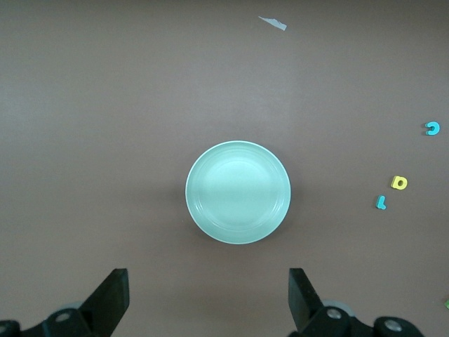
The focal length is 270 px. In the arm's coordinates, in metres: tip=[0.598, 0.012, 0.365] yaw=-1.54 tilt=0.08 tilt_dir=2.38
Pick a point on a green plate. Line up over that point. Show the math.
Green plate: pixel (237, 185)
Where the gripper would land: (231, 176)
Gap right in the picture ~ 0.011 m
Gap up in the picture ~ -0.017 m
Picture right, in the arm's axes = (cos(yaw), sin(yaw)) = (cos(-1.54), sin(-1.54)) = (0.031, -1.000)
Picture up, in the arm's axes = (-sin(yaw), cos(yaw)) = (1.000, 0.031)
Move = gap right * picture right + gap up * picture up = 0.011 * (0.031, -1.000) + (-0.017) * (1.000, 0.031) = (-0.017, -0.012) m
Target = tip + move = (0.598, 0.012) + (-0.017, -0.012) = (0.581, 0.000) m
Distance to move = sqrt((-0.017)**2 + (-0.012)**2) = 0.021 m
Lined up already (within 0.02 m)? 0.021 >= 0.02, so no
